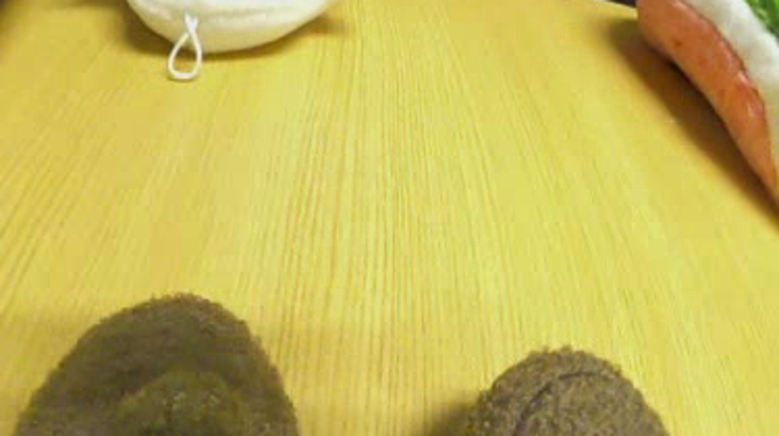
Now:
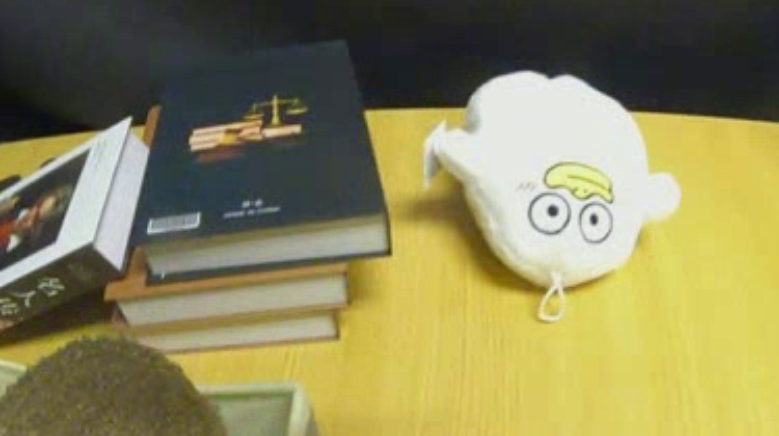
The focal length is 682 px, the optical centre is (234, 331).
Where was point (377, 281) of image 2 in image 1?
[1, 44]
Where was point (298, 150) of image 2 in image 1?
out of view
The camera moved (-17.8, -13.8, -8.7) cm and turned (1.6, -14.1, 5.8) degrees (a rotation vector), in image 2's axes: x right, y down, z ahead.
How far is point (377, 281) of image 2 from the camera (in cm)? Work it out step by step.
In image 1: (1, 44)
Lens distortion: too large to triangulate
Depth by eye ≈ 51.1 cm
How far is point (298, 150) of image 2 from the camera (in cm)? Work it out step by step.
In image 1: out of view, so can't triangulate
Depth by eye ≈ 44.5 cm
